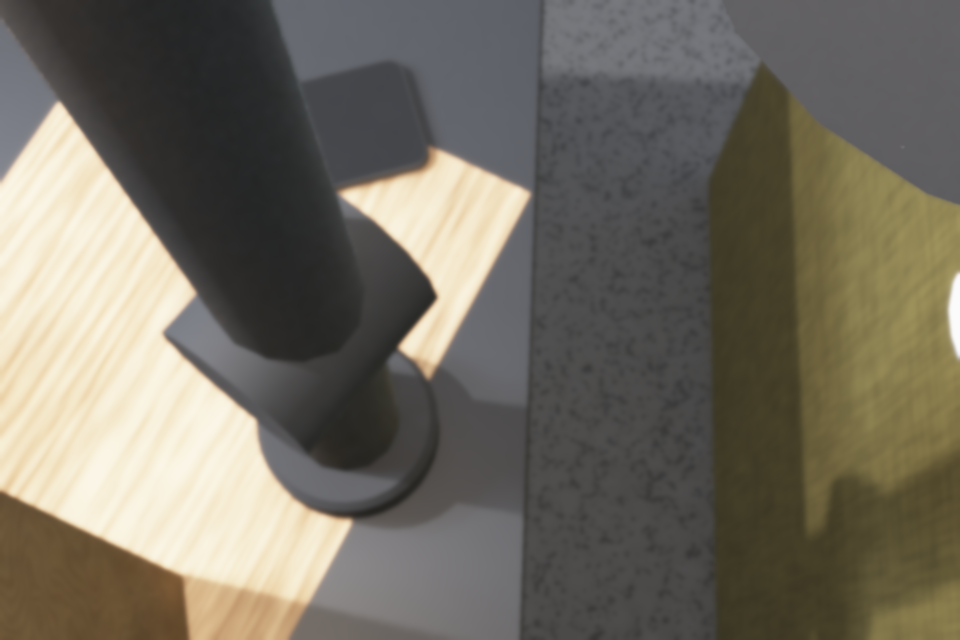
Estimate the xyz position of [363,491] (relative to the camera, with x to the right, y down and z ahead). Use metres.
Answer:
(-0.059, 0.086, 0.599)

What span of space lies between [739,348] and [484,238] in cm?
59.7

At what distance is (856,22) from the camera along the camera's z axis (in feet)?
0.436

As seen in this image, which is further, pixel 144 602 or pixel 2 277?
pixel 2 277

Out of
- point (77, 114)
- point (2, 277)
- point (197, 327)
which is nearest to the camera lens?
point (77, 114)

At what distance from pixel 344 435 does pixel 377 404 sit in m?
0.022

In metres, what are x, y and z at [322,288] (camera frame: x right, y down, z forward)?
(-0.050, -0.010, 0.377)

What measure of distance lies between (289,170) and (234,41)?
61 millimetres

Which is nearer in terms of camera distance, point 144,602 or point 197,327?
point 197,327

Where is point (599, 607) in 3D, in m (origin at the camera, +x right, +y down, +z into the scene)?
(0.128, 0.308, 1.276)

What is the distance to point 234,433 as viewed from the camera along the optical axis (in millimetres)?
644

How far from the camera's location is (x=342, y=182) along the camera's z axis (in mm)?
682

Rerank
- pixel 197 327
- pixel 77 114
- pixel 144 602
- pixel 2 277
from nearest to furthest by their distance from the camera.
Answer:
pixel 77 114 → pixel 197 327 → pixel 144 602 → pixel 2 277

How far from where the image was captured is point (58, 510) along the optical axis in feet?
2.069

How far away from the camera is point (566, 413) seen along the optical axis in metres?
1.343

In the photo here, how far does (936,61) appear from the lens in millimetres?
130

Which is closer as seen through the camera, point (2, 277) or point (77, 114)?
point (77, 114)

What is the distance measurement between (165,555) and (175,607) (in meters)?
0.041

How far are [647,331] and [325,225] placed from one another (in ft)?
3.444

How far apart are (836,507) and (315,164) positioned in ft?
2.075

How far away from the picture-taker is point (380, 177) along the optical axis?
0.685 meters

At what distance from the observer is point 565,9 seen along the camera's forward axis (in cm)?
150.6

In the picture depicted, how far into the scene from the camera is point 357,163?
2.249 ft
